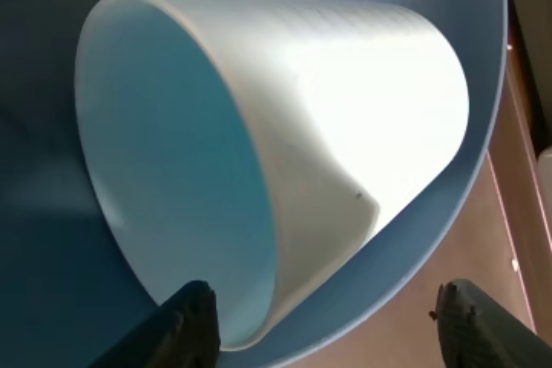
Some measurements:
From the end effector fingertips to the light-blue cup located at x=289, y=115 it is 3.7 cm.
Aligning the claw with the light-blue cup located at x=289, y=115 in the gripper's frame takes 0.5 cm left and 3.6 cm up.
